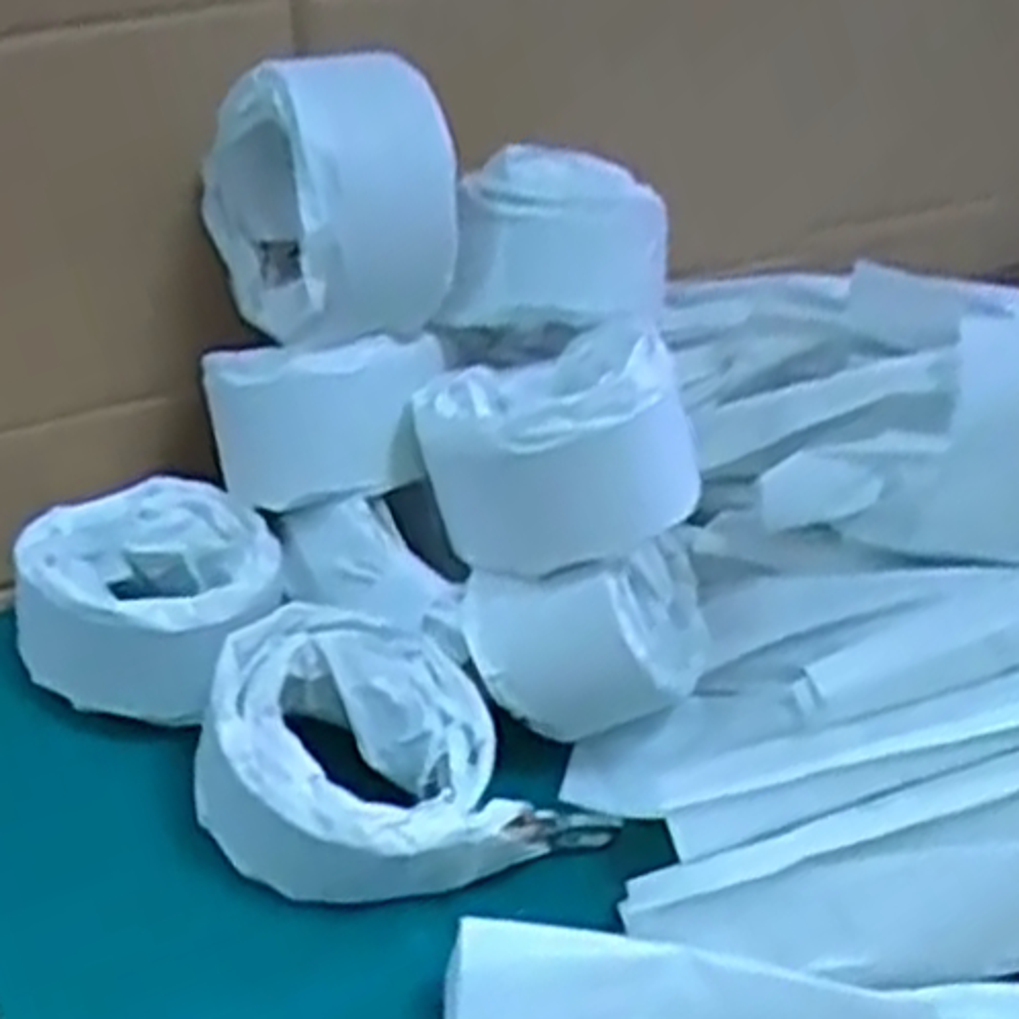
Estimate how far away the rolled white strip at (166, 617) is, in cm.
52.0
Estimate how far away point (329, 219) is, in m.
0.463
